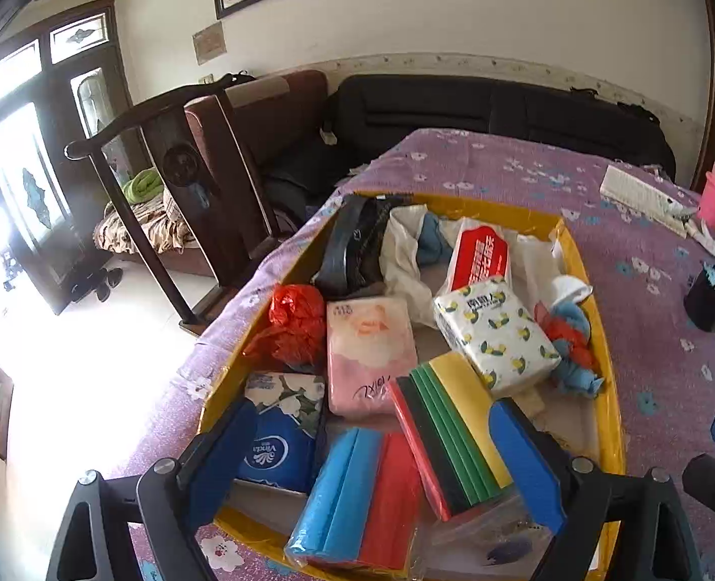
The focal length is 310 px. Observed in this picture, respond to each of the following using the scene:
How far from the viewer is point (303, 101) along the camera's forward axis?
4.634 feet

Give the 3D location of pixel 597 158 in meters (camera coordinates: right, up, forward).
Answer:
(0.554, 0.325, 0.518)

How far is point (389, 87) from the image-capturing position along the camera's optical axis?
1.354 m

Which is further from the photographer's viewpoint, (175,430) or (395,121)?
(395,121)

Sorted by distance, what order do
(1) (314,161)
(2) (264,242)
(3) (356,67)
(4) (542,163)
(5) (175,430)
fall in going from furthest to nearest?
1. (3) (356,67)
2. (1) (314,161)
3. (2) (264,242)
4. (4) (542,163)
5. (5) (175,430)

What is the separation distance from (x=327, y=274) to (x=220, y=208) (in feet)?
2.017

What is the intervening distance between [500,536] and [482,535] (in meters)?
0.011

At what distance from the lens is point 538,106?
110.8 centimetres

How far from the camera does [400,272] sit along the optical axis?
23.4 cm

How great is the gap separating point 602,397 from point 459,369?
0.099m

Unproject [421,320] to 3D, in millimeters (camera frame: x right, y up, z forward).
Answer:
(44, -21, 209)

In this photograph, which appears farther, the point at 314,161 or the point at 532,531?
the point at 314,161

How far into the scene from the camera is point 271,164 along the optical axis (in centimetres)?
131.7

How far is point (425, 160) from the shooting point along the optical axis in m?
0.495

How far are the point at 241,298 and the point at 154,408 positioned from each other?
5.19 inches

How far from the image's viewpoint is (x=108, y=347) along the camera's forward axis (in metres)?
1.362

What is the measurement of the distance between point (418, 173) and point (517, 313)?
1.141ft

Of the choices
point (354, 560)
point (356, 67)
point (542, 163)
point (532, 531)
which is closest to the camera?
point (354, 560)

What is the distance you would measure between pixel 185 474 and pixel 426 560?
13.3cm

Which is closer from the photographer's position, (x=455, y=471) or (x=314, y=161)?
(x=455, y=471)

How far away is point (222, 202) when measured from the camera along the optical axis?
71.3cm

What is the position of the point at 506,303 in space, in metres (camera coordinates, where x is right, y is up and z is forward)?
(0.094, -0.007, 0.180)

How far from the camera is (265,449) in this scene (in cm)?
14.9
